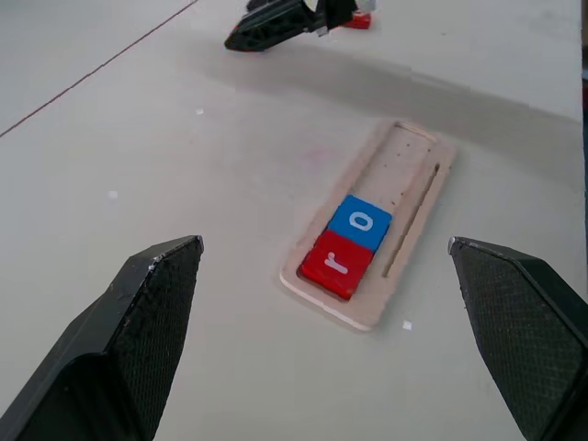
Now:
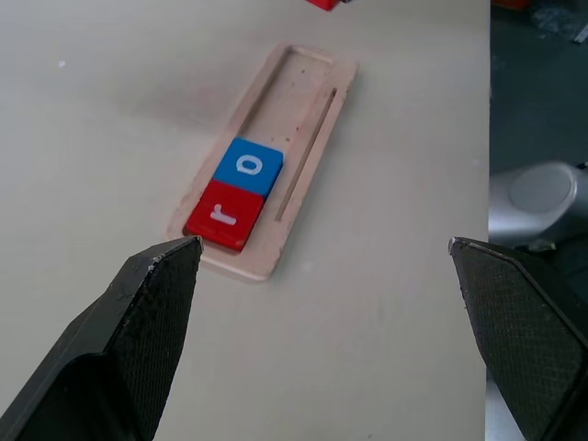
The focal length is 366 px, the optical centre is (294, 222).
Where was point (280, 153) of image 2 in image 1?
[389, 215]
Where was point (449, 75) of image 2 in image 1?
[545, 165]
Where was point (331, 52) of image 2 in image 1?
[434, 132]
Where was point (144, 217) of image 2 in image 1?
[260, 254]
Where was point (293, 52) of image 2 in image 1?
[399, 127]
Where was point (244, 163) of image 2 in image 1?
[357, 219]
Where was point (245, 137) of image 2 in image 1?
[357, 195]
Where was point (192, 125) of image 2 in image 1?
[307, 178]
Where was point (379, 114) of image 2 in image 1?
[478, 192]
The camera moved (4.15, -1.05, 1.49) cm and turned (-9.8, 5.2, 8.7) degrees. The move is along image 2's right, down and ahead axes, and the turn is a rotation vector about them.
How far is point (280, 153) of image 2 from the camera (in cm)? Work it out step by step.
Same point in image 1: (389, 215)
Lens distortion: small
Without the rotation = (389, 215) rotated by (9.8, -5.2, -8.7) degrees = (349, 141)
Parallax in x = 349 − 280 = 69 px
Pixels from centre = 349 − 294 = 55 px
Depth = (focal length × move right − pixels from centre × move ahead) / parallax = (366 × 4.15 − 55 × 1.49) / 69 = (1518.9 − 81.95) / 69 = 1436.95 / 69 = 20.8 cm
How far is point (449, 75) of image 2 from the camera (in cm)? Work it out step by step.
Same point in image 1: (545, 165)
Lens distortion: small
Without the rotation = (545, 165) rotated by (9.8, -5.2, -8.7) degrees = (494, 68)
Parallax in x = 494 − 449 = 45 px
Pixels from centre = 494 − 294 = 200 px
Depth = (focal length × move right − pixels from centre × move ahead) / parallax = (366 × 4.15 − 200 × 1.49) / 45 = (1518.9 − 298) / 45 = 1220.9 / 45 = 27.1 cm
